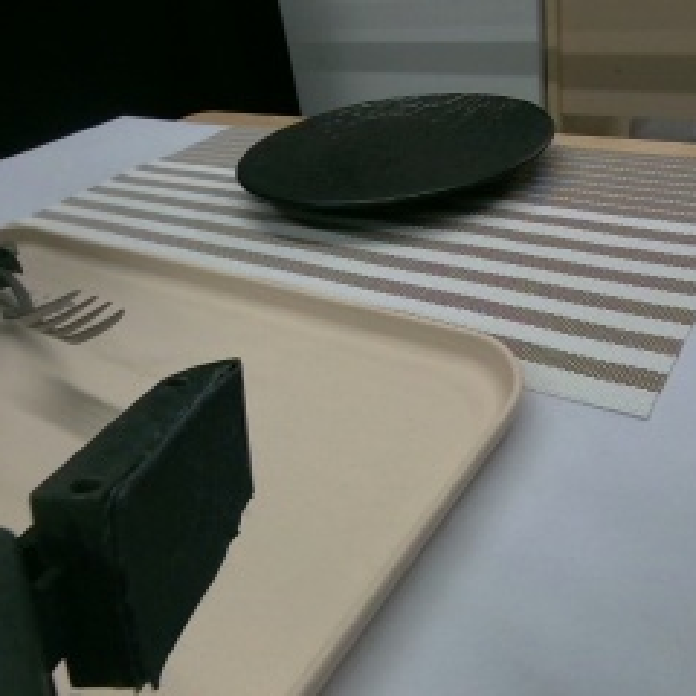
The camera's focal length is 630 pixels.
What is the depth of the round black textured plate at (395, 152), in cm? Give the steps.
Actual span: about 20.1 cm
Edges: (239, 176), (551, 124)
Apparent span = sqrt((551 - 239)^2 + (176 - 124)^2) = 316 px
Distance from the camera = focal length * actual span / apparent span = 630 * 20.1 / 316 = 40.1 cm
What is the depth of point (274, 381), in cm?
24.9
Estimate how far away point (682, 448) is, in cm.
20.1
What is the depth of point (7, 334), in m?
0.306
